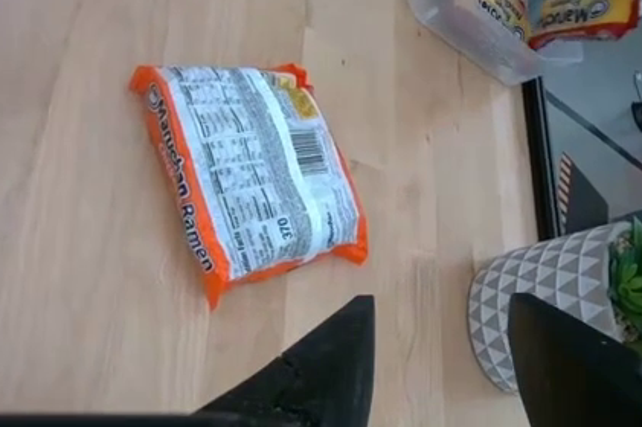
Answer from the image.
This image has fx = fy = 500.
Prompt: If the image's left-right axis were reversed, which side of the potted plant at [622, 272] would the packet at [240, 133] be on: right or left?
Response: right

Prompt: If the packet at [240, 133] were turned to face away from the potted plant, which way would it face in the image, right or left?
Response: left

